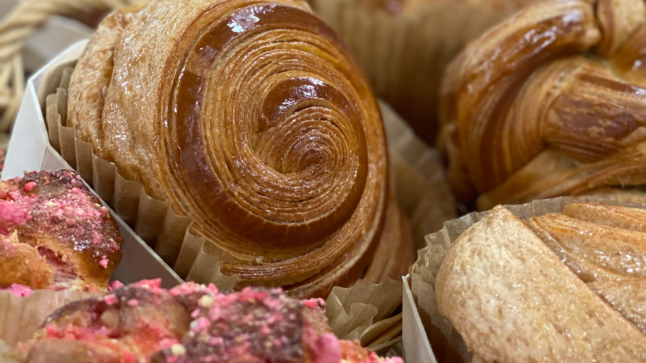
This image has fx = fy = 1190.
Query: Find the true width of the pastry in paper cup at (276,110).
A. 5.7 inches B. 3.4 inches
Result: B
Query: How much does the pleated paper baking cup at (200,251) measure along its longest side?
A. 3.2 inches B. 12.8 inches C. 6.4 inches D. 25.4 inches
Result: A
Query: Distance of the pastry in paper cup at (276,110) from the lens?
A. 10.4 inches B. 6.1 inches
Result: A
